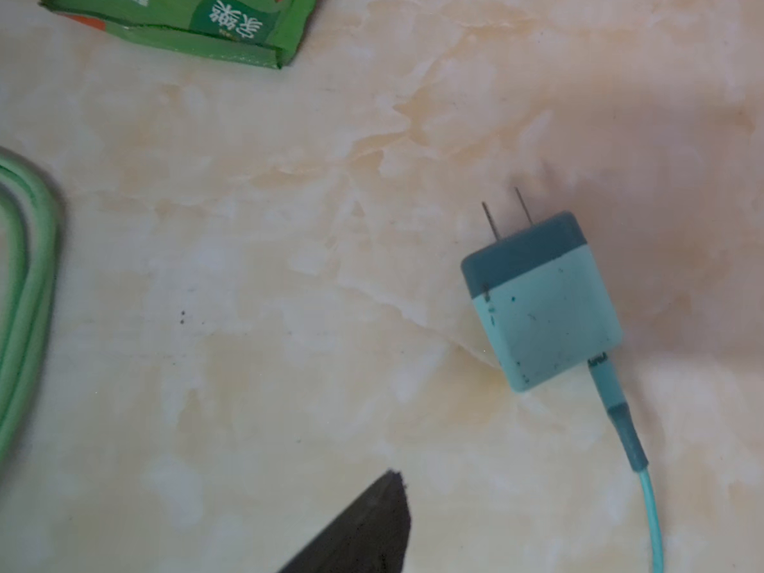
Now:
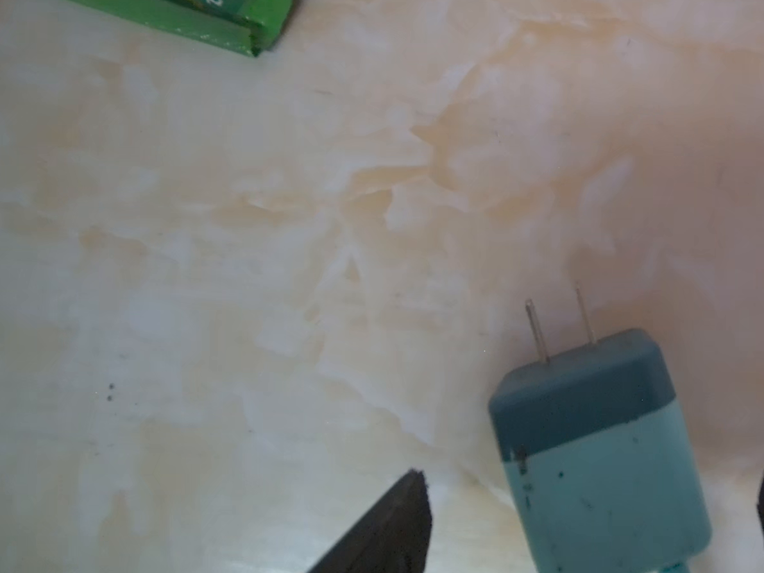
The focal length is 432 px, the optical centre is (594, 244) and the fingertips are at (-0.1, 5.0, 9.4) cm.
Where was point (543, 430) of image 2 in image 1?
[498, 271]
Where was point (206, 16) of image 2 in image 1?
[243, 45]
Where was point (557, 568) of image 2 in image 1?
[516, 363]
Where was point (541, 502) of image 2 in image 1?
[501, 319]
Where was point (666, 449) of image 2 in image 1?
[583, 274]
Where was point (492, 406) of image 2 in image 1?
[463, 265]
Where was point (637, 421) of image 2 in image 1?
[561, 258]
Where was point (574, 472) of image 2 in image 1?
[522, 296]
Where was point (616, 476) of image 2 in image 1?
[551, 296]
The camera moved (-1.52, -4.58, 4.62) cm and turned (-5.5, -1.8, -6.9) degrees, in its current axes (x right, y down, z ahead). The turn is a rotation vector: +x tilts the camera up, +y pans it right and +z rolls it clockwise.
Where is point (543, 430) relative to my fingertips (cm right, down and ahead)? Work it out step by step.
Match in image 1: (498, 271)
Lens distortion: small
Without the rotation = (498, 271) rotated by (5.5, 1.8, 6.9) degrees = (512, 219)
Parallax in y = 219 - 430 = -211 px
Pixels from centre = 219 - 244 = -25 px
Depth = (focal length * move down - pixels from centre * move ahead) / parallax = (432 * (-4.58) - (-25) * 4.62) / (-211) = (-1978.56 - (-115.5)) / (-211) = -1863.06 / (-211) = 8.8 cm
Right of the camera: about -1.1 cm
Down from the camera: about 3.6 cm
From the fingertips = (right, down, depth) - fingertips = (-1.1, 3.6, 8.8) - (-0.1, 5.0, 9.4) = (-1.0, -1.4, -0.6) cm
Between the fingers? maybe
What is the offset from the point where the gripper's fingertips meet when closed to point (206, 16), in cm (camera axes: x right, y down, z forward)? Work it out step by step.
Match in image 1: (243, 45)
Lens distortion: small
Without the rotation = (243, 45) rotated by (5.5, 1.8, 6.9) degrees = (276, -44)
Parallax in x = 276 - 206 = 70 px
Pixels from centre = 276 - 594 = -318 px
Depth = (focal length * move right - pixels from centre * move ahead) / parallax = (432 * (-1.52) - (-318) * 4.62) / 70 = (-656.64 - (-1469.16)) / 70 = 812.52 / 70 = 11.6 cm
Right of the camera: about -10.4 cm
Down from the camera: about -5.7 cm
From the fingertips = (right, down, depth) - fingertips = (-10.4, -5.7, 11.6) - (-0.1, 5.0, 9.4) = (-10.3, -10.7, 2.2) cm
Between the fingers? no
